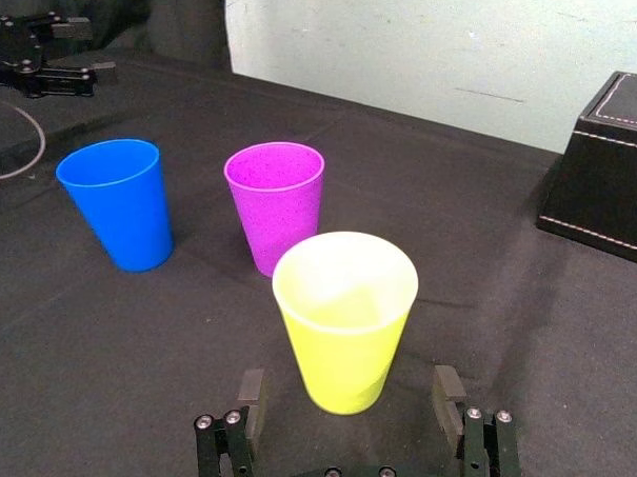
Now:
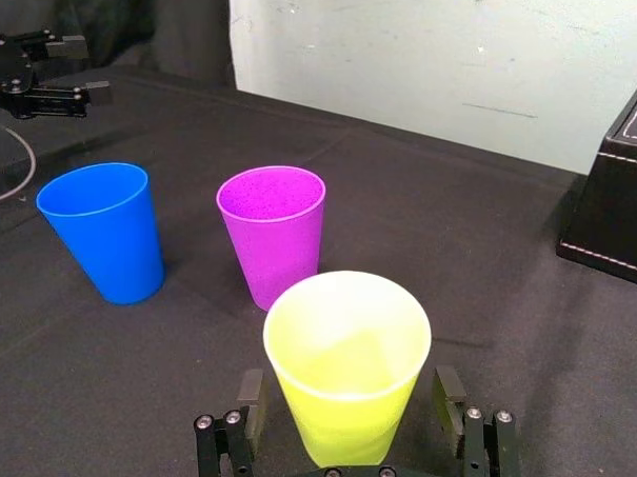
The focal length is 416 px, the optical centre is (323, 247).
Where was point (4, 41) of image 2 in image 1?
[12, 22]
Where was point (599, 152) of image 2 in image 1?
[574, 130]
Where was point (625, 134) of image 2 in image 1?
[598, 114]
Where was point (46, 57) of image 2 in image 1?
[52, 38]
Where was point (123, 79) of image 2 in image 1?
[120, 61]
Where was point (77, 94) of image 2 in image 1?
[85, 74]
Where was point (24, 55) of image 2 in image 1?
[32, 36]
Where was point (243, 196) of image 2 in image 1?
[249, 168]
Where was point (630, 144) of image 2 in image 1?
[602, 123]
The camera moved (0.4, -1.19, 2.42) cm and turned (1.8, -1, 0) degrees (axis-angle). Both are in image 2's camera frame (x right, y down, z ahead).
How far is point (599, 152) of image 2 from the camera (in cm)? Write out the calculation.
Match in image 1: (574, 130)
Lens distortion: small
With the camera's turn undone = (574, 130) rotated by (-1.8, 1, 0) degrees = (582, 143)
Disparity in x = 582 - 599 = -17 px
Pixels from centre = 582 - 323 = 259 px
Depth = (focal length * move right - pixels from centre * move ahead) / disparity = (416 * 0.4 - 259 * 2.42) / (-17) = (166.4 - 626.78) / (-17) = -460.38 / (-17) = 27.1 cm
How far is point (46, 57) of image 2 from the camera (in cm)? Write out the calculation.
Match in image 1: (52, 38)
Lens distortion: small
With the camera's turn undone = (52, 38) rotated by (-1.8, 1, 0) degrees = (66, 56)
Disparity in x = 66 - 46 = 20 px
Pixels from centre = 66 - 323 = -257 px
Depth = (focal length * move right - pixels from centre * move ahead) / disparity = (416 * 0.4 - (-257) * 2.42) / 20 = (166.4 - (-621.94)) / 20 = 788.34 / 20 = 39.4 cm
